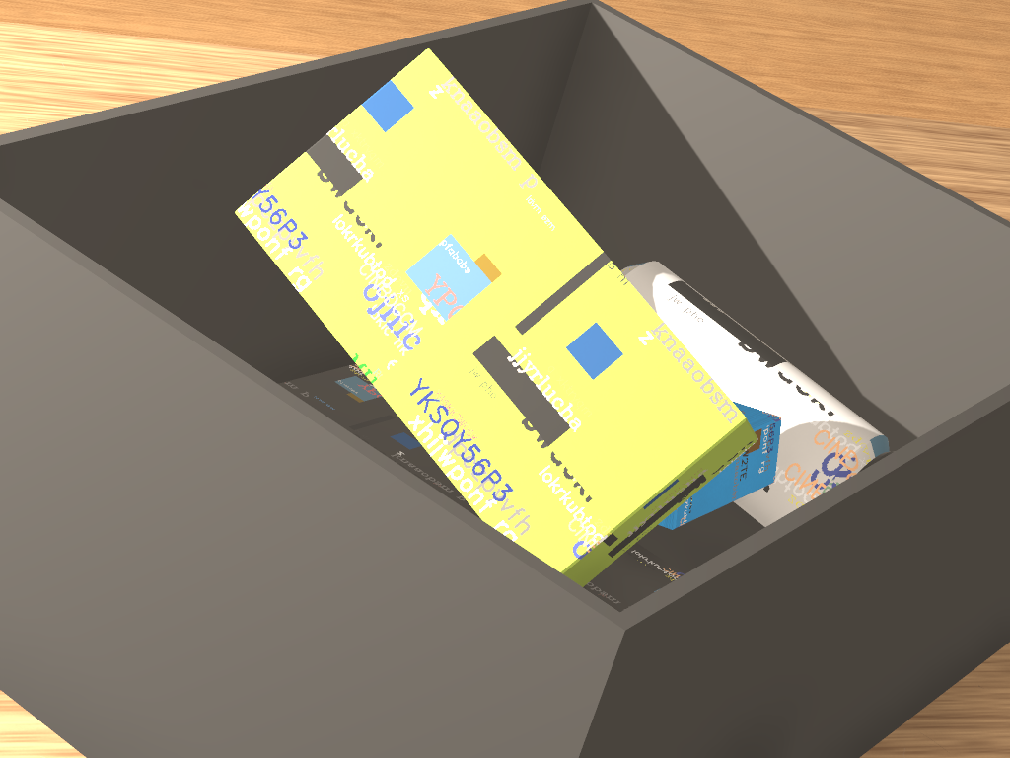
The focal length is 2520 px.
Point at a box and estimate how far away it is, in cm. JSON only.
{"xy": [495, 325], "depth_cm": 88.3}
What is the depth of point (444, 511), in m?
0.738
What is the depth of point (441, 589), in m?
0.746
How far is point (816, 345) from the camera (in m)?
1.113
